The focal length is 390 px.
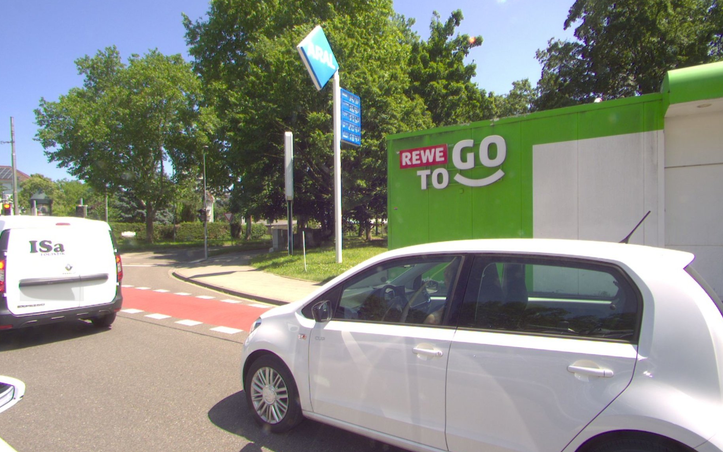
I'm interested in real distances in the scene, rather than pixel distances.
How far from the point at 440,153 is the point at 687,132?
4.70 m

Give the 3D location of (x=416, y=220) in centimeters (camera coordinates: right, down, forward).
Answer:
(141, -14, 988)

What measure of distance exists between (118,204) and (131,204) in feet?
19.2

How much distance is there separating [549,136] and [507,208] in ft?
5.47

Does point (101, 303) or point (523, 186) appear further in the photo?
point (523, 186)

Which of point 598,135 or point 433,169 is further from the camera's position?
point 433,169

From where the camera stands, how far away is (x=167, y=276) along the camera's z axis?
14646 millimetres

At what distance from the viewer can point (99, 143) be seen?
37698 millimetres

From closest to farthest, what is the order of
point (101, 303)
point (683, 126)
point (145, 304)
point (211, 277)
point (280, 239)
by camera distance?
1. point (101, 303)
2. point (683, 126)
3. point (145, 304)
4. point (211, 277)
5. point (280, 239)

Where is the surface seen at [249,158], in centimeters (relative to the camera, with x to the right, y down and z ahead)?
(-622, -364, 2179)

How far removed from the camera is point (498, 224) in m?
8.74

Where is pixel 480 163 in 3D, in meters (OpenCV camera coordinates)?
(2.78, -1.39, 8.99)

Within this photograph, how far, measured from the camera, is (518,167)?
335 inches

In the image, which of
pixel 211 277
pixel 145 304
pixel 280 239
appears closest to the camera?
pixel 145 304

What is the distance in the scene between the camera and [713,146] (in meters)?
6.87

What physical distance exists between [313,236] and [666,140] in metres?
23.9

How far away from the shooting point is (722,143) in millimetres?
6829

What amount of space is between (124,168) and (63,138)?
7359 mm

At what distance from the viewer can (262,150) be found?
22.7 meters

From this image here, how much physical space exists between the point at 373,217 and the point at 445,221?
21.2 metres

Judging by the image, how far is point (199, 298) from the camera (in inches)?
368

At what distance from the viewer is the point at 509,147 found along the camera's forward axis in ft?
28.2
